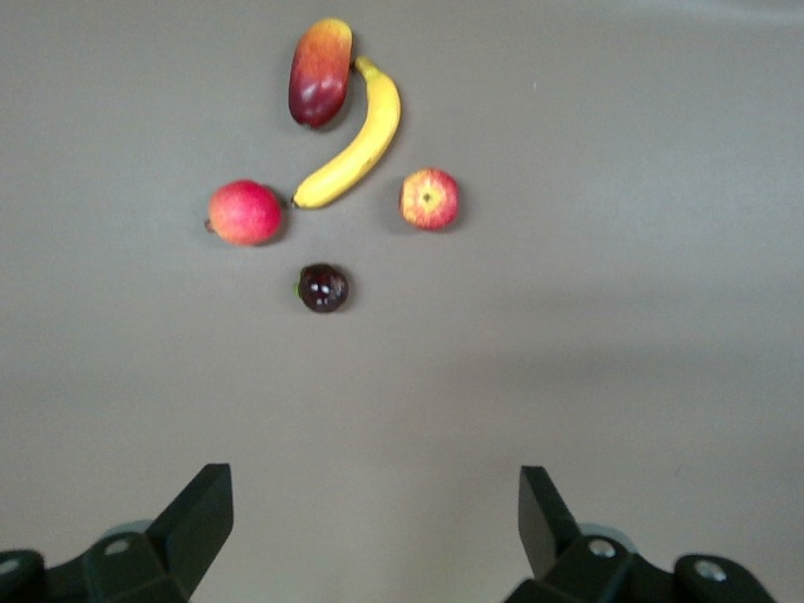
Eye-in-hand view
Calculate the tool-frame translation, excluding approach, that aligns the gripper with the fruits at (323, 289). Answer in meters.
0.086 meters to the left, 0.047 meters up
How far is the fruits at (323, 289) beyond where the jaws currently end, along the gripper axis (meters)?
0.407 meters
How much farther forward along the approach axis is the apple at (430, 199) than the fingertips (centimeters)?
39.0 centimeters
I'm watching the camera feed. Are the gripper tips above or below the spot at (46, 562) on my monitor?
above
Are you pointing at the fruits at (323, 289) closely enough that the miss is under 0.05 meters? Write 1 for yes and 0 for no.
0
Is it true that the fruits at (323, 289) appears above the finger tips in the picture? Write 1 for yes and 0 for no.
1
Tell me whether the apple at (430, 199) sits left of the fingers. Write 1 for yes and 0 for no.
0
